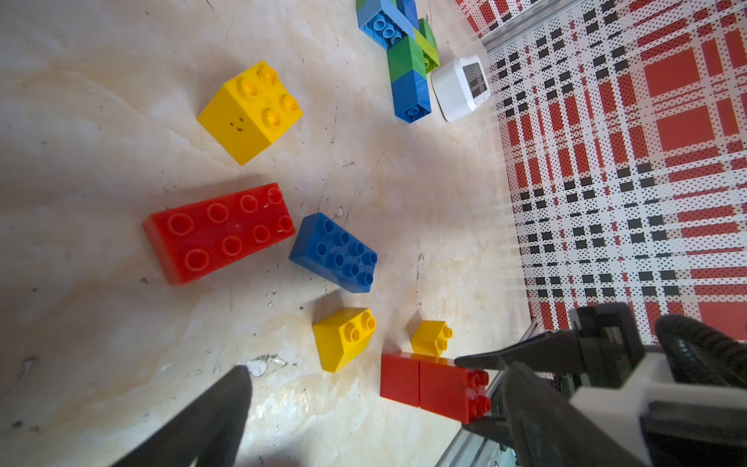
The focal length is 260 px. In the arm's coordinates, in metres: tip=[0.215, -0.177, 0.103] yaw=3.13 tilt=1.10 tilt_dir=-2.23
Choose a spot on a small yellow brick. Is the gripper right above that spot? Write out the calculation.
Small yellow brick: at (343, 337)
Spot straight below the gripper: (255, 359)
Error right in the image ≈ 0.041 m
Error up in the image ≈ 0.010 m
Image right, in the arm's axes = (cos(yaw), sin(yaw)) = (cos(3.13), sin(3.13)) = (-1.000, 0.012)
Image up, in the arm's axes = (-sin(yaw), cos(yaw)) = (-0.012, -1.000)
Move = error right * image right + error up * image up = 0.041 * (-1.000, 0.012) + 0.010 * (-0.012, -1.000) = (-0.041, -0.010) m
New position = tip + move = (0.215, -0.177) + (-0.041, -0.010) = (0.174, -0.187) m
Distance to move = sqrt((-0.041)^2 + (-0.010)^2) = 0.042 m
Lined up (within 0.02 m)? 0.042 >= 0.02, so no
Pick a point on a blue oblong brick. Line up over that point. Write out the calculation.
Blue oblong brick: at (333, 251)
Spot straight below the gripper: (255, 359)
Error right in the image ≈ 0.035 m
Error up in the image ≈ 0.062 m
Image right, in the arm's axes = (cos(yaw), sin(yaw)) = (cos(3.13), sin(3.13)) = (-1.000, 0.012)
Image up, in the arm's axes = (-sin(yaw), cos(yaw)) = (-0.012, -1.000)
Move = error right * image right + error up * image up = 0.035 * (-1.000, 0.012) + 0.062 * (-0.012, -1.000) = (-0.036, -0.062) m
New position = tip + move = (0.215, -0.177) + (-0.036, -0.062) = (0.179, -0.239) m
Distance to move = sqrt((-0.036)^2 + (-0.062)^2) = 0.072 m
Lined up already (within 0.02 m)? 0.072 >= 0.02, so no
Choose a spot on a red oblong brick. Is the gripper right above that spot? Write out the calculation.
Red oblong brick: at (218, 232)
Spot straight below the gripper: (255, 359)
Error right in the image ≈ -0.038 m
Error up in the image ≈ 0.058 m
Image right, in the arm's axes = (cos(yaw), sin(yaw)) = (cos(3.13), sin(3.13)) = (-1.000, 0.012)
Image up, in the arm's axes = (-sin(yaw), cos(yaw)) = (-0.012, -1.000)
Move = error right * image right + error up * image up = -0.038 * (-1.000, 0.012) + 0.058 * (-0.012, -1.000) = (0.037, -0.058) m
New position = tip + move = (0.215, -0.177) + (0.037, -0.058) = (0.252, -0.235) m
Distance to move = sqrt(0.037^2 + (-0.058)^2) = 0.069 m
Lined up (within 0.02 m)? 0.069 >= 0.02, so no
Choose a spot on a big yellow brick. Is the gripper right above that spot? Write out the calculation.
Big yellow brick: at (249, 111)
Spot straight below the gripper: (255, 359)
Error right in the image ≈ -0.041 m
Error up in the image ≈ 0.112 m
Image right, in the arm's axes = (cos(yaw), sin(yaw)) = (cos(3.13), sin(3.13)) = (-1.000, 0.012)
Image up, in the arm's axes = (-sin(yaw), cos(yaw)) = (-0.012, -1.000)
Move = error right * image right + error up * image up = -0.041 * (-1.000, 0.012) + 0.112 * (-0.012, -1.000) = (0.040, -0.112) m
New position = tip + move = (0.215, -0.177) + (0.040, -0.112) = (0.255, -0.289) m
Distance to move = sqrt(0.040^2 + (-0.112)^2) = 0.119 m
Lined up (within 0.02 m)? 0.119 >= 0.02, so no
